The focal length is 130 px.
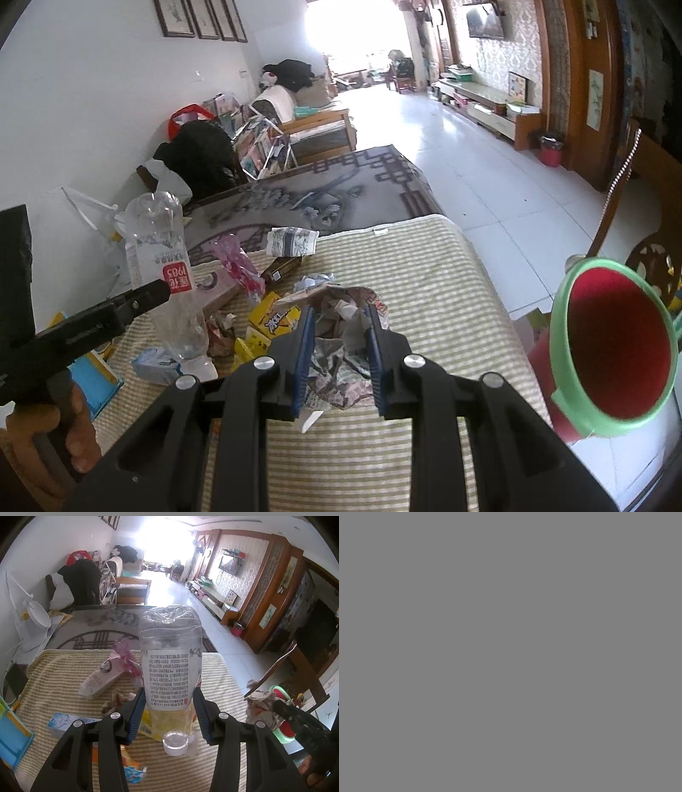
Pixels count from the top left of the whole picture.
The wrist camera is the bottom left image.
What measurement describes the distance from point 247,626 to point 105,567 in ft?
8.387

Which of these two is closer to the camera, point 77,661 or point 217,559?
point 77,661

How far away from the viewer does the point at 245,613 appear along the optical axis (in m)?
2.156

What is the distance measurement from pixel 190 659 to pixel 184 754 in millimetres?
249

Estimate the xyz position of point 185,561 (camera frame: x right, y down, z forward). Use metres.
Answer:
(0.577, -3.545, 3.753)

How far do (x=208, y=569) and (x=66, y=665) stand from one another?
4.169 metres

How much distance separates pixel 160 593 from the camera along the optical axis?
9.426 feet

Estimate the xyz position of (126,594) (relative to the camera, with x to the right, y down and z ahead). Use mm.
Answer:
(-642, -978, 1726)

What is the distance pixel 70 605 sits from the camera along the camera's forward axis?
514mm

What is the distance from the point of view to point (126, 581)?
1619mm

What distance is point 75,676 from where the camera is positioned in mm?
293

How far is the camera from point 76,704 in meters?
0.245

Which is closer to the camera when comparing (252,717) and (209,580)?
(252,717)

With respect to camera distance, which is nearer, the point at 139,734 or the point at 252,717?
the point at 252,717

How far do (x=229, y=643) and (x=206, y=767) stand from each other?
2125mm

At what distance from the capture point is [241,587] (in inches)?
85.96

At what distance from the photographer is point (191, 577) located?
3.919m
